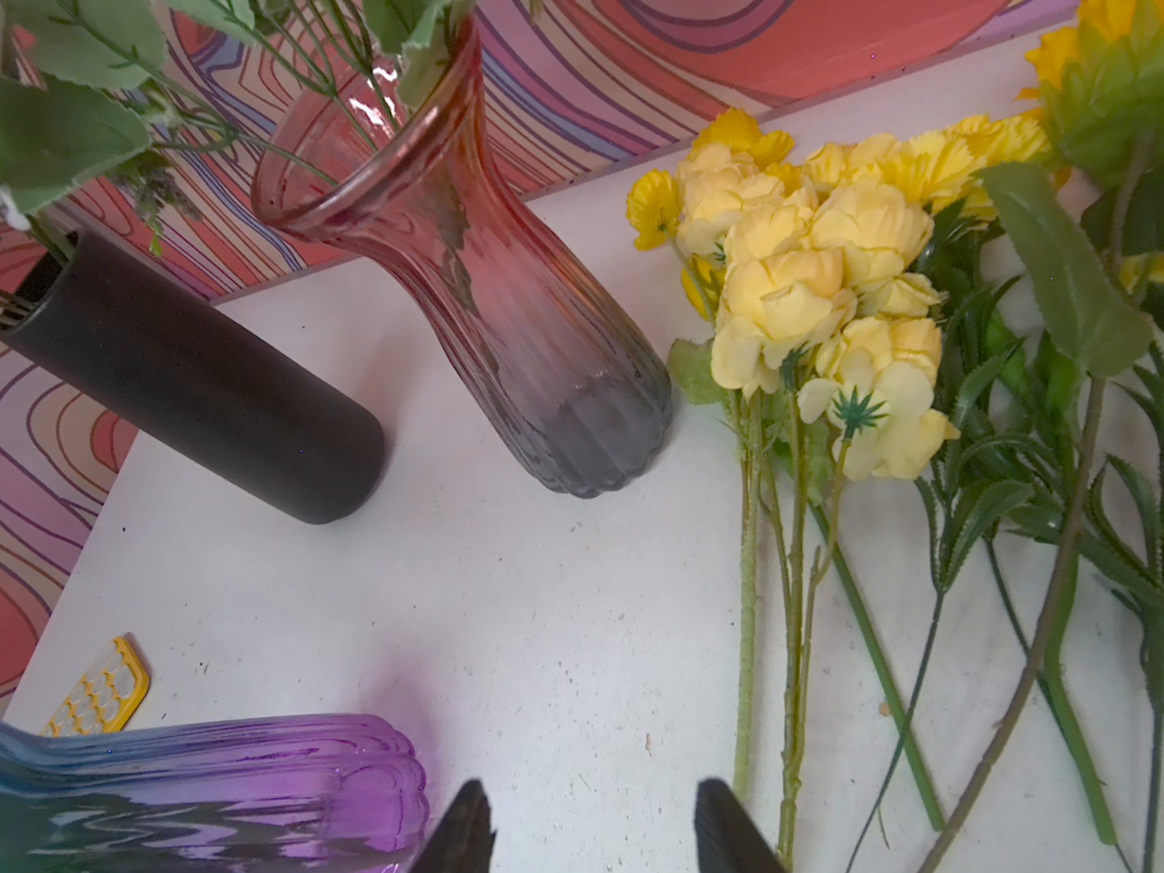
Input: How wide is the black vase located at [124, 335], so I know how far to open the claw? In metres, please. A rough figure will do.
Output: 0.09 m wide.
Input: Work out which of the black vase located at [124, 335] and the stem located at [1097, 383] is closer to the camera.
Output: The stem is closer to the camera.
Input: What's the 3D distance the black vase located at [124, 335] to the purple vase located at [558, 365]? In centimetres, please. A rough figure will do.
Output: That's roughly 26 cm.
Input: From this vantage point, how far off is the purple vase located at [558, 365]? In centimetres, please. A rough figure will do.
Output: The depth is 27 cm.
